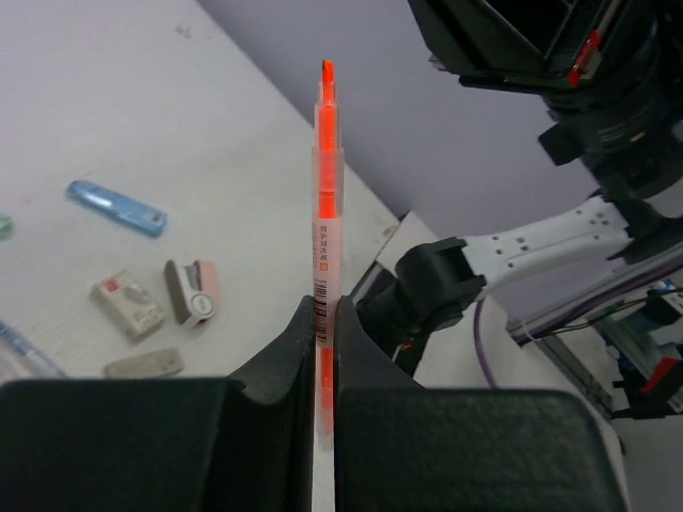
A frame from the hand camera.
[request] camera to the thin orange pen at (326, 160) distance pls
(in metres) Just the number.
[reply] 0.123
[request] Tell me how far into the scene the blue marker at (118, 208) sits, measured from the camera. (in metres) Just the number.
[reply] 0.377
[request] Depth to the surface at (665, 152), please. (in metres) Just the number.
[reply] 0.245
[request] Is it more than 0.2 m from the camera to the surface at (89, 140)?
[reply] Yes.
